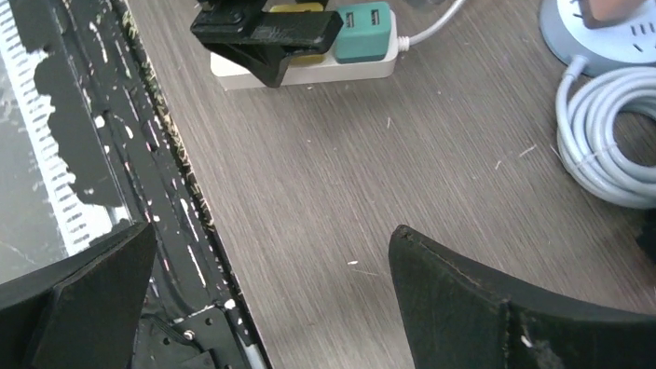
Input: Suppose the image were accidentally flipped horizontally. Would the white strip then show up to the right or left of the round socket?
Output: right
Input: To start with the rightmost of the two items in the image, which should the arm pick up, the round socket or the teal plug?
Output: the round socket
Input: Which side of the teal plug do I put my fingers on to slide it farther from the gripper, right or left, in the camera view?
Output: left
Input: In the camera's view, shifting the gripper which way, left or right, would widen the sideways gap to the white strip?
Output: left
